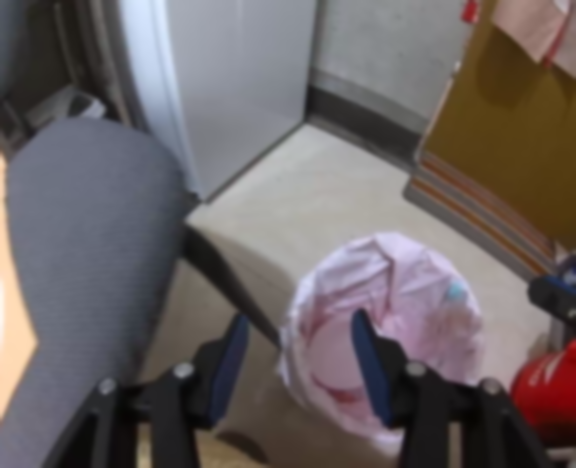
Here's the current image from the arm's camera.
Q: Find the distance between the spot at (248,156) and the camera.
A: Roughly 78 cm
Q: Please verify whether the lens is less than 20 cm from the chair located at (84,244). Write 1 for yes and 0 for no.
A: 1
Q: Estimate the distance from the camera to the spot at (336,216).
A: Roughly 73 cm
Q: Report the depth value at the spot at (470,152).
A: Roughly 68 cm
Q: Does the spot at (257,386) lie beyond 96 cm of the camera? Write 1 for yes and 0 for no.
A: 0
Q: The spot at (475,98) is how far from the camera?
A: Roughly 54 cm
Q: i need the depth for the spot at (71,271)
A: Roughly 10 cm
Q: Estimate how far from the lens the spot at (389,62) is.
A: Roughly 67 cm
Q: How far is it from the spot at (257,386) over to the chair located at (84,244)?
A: Roughly 48 cm
